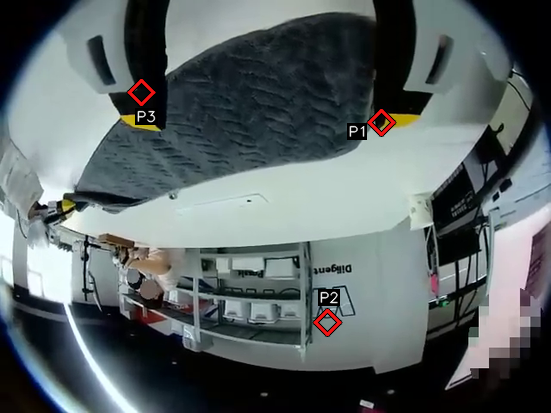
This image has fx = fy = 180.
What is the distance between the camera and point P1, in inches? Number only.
3.4
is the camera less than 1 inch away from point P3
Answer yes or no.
No.
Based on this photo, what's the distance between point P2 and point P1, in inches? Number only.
107.4
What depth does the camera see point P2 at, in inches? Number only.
83.4
